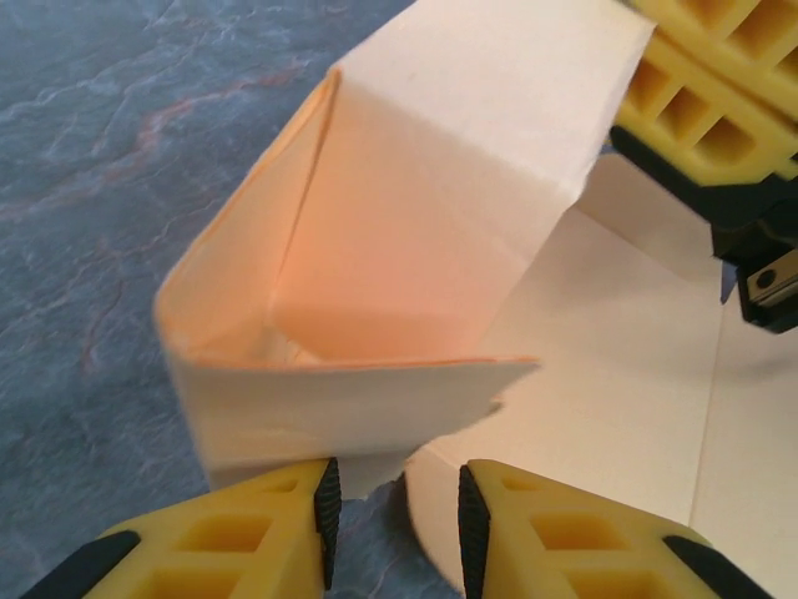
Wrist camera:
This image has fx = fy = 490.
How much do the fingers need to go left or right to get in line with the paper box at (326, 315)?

That's 13 mm to the left.

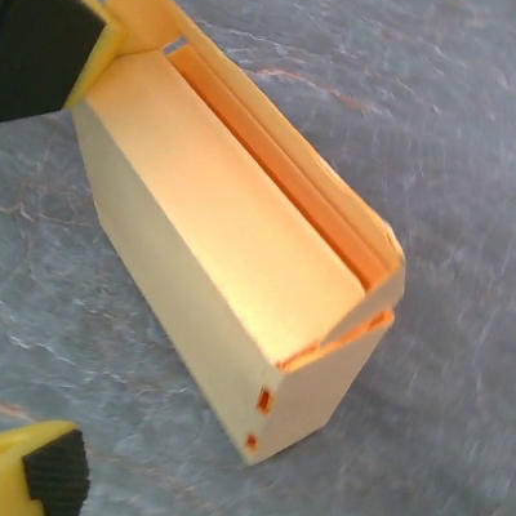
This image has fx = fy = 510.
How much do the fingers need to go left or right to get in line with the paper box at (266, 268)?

That's 18 mm to the left.

